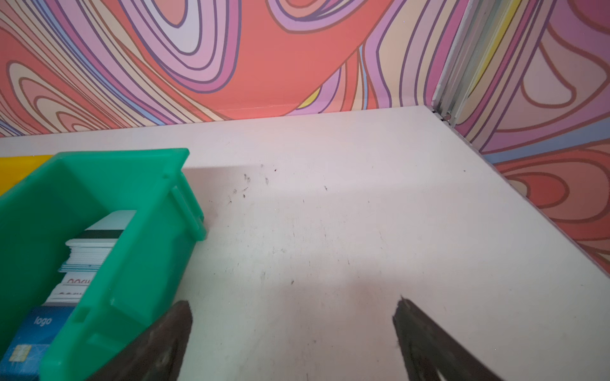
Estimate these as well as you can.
(1) How far do you reckon the green bin at (139, 211) is from the point at (227, 237)? Measure in mm.
Solution: 90 mm.
(2) How far back from the lens is the green bin at (139, 211)? Measure in mm.
Solution: 141 mm.
(3) the depth at the point at (311, 169)? Measure in mm.
Solution: 289 mm.
(4) How far does the camera sit from the point at (410, 148)? Measure in mm.
Solution: 311 mm.
(5) how far is the point at (495, 37) from the point at (311, 169) in real life
Measure in mm.
Solution: 333 mm.
(6) I'm trying to tell which is farther from the camera, the point at (174, 322) or the point at (495, 37).
Solution: The point at (495, 37).
